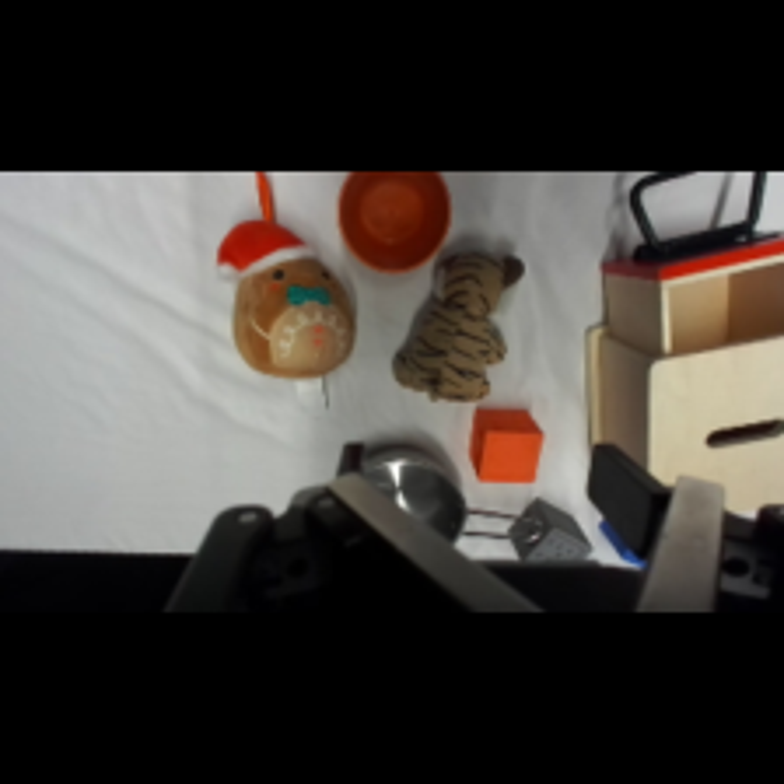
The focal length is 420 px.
* **object width the small orange block near (x=509, y=446) (cm):** 6.2
* **camera-to-black loop handle near (x=656, y=250) distance (cm):** 33.4
